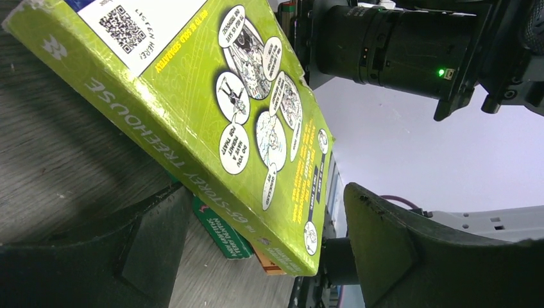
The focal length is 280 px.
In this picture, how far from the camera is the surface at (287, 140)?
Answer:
183 mm
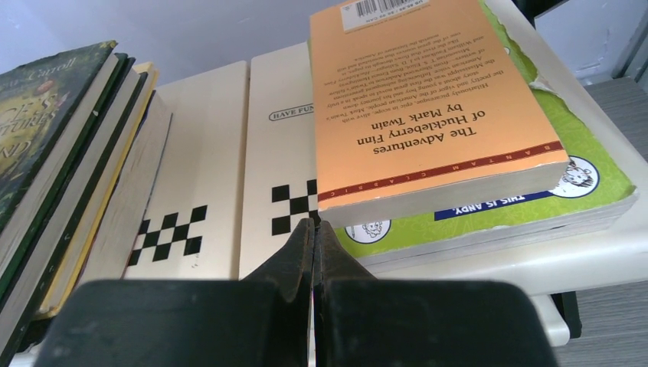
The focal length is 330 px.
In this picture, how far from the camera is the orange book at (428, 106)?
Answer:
165 mm
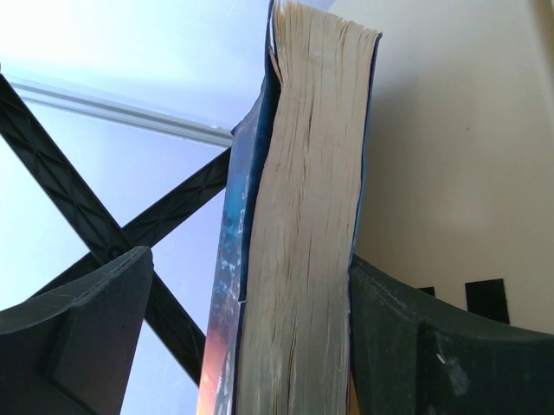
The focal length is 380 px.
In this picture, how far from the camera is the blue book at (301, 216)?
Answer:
125 mm
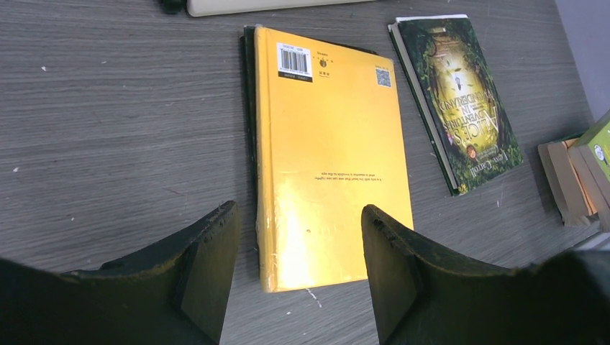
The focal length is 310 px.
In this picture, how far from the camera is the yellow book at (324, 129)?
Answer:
267 mm
